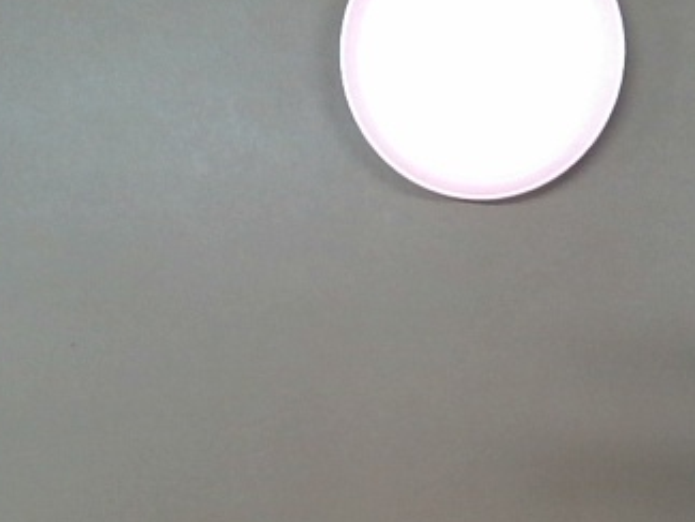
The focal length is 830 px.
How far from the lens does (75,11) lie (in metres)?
0.657

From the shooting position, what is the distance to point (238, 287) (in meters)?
0.649

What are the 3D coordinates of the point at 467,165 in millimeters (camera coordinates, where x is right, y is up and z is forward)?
(88, 68, 609)

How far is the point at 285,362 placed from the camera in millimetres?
646

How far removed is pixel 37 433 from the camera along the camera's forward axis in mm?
678

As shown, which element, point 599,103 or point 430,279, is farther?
point 430,279

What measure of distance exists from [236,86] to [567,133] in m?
0.244

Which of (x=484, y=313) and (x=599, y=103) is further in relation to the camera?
(x=484, y=313)

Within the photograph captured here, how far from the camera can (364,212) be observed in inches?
24.86

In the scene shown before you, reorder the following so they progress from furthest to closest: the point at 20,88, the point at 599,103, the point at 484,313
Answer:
the point at 20,88, the point at 484,313, the point at 599,103

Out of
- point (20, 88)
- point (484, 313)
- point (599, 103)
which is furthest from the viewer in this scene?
point (20, 88)

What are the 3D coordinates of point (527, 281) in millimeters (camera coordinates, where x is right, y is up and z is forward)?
(135, -15, 616)

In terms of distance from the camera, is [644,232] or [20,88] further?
[20,88]

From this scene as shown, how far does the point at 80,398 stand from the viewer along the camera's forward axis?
672 millimetres

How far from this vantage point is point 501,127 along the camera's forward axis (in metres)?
0.607

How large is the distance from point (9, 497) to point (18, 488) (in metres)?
0.011

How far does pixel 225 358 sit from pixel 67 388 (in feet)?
0.424

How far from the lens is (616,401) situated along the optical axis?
1.997ft

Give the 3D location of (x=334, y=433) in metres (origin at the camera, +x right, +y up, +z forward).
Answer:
(-0.010, -0.134, 0.642)

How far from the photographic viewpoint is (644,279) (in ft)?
1.976

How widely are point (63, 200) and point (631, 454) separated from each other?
0.475 m

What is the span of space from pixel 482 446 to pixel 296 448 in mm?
146

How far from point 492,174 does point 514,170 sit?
0.62 inches
